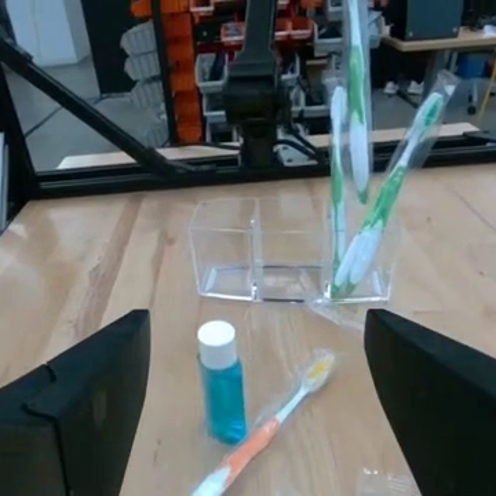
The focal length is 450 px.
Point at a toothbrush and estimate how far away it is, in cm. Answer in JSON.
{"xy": [360, 254], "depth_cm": 39.1}
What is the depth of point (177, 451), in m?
0.296
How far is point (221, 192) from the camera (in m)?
0.627
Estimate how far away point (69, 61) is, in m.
4.551
